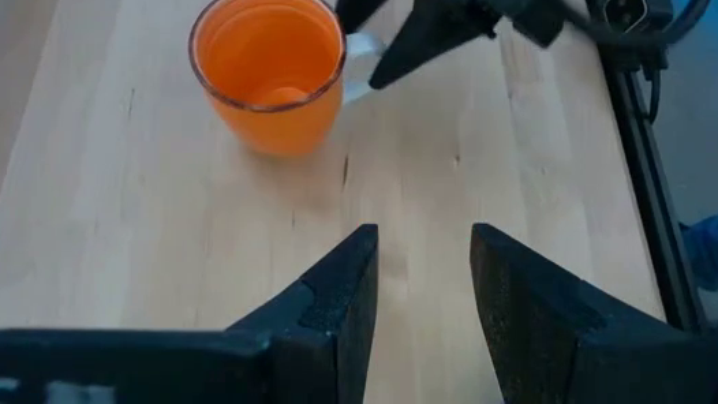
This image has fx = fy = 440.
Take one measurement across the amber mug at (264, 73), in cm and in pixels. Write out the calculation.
True size: about 9.3 cm
Edges: (222, 118), (328, 6)
Size in pixels = sqrt((328 - 222)^2 + (118 - 6)^2) = 154 px
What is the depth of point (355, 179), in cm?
33.8
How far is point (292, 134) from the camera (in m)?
0.273
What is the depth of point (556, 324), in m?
0.064
